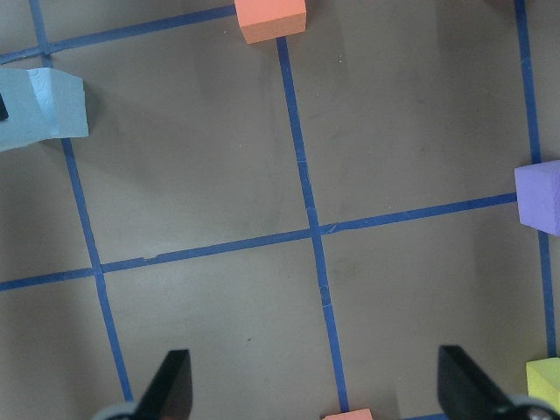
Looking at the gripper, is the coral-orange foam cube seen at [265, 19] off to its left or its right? left
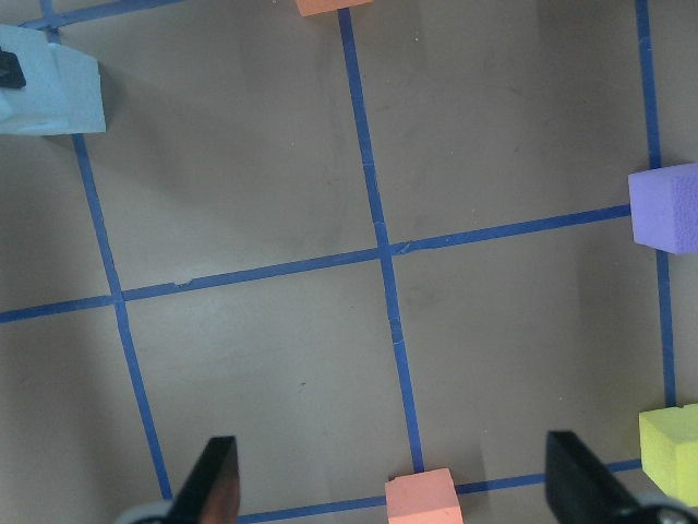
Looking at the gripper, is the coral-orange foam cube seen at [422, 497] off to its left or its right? right
